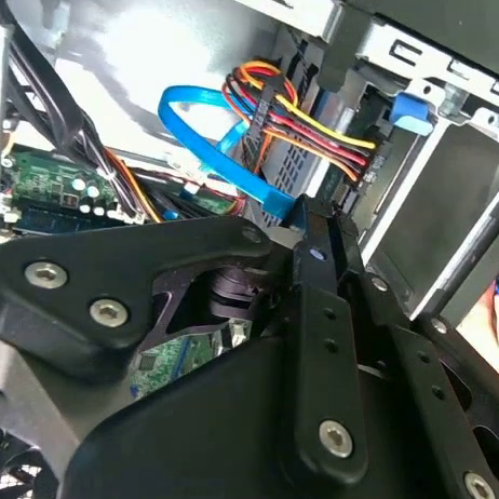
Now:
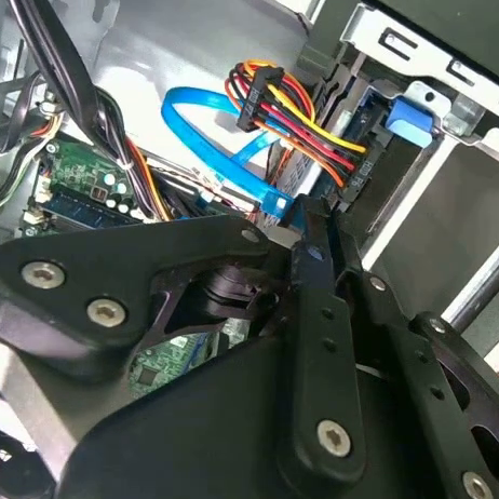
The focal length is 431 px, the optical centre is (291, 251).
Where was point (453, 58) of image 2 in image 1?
[452, 59]
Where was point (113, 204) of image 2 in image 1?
[88, 209]
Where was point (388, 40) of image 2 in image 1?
[397, 50]
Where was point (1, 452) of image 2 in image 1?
[24, 466]
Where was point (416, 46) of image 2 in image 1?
[421, 53]
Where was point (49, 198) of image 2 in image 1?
[19, 216]
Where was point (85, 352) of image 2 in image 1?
on the gripper
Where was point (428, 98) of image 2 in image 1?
[426, 91]
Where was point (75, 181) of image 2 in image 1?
[39, 192]
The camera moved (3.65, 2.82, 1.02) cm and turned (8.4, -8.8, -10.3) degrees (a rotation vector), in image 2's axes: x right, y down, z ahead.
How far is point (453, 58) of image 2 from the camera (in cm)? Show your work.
In image 1: (452, 59)
Lens distortion: small
Corrected for the turn = (452, 59) rotated by (-8.4, 8.8, 10.3) degrees = (550, 157)
Disparity in y = 157 - 58 = 99 px
Pixels from centre = 157 - 251 = -94 px
Depth = (focal length * move down - pixels from centre * move ahead) / disparity = (431 * 2.82 - (-94) * 1.02) / 99 = (1215.42 - (-95.88)) / 99 = 1311.3 / 99 = 13.2 cm
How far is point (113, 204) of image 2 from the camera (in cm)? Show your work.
In image 1: (88, 209)
Lens distortion: small
Corrected for the turn = (88, 209) rotated by (-8.4, 8.8, 10.3) degrees = (170, 245)
Disparity in x = 170 - 113 = 57 px
Pixels from centre = 170 - 291 = -121 px
Depth = (focal length * move right - pixels from centre * move ahead) / disparity = (431 * 3.65 - (-121) * 1.02) / 57 = (1573.15 - (-123.42)) / 57 = 1696.57 / 57 = 29.8 cm
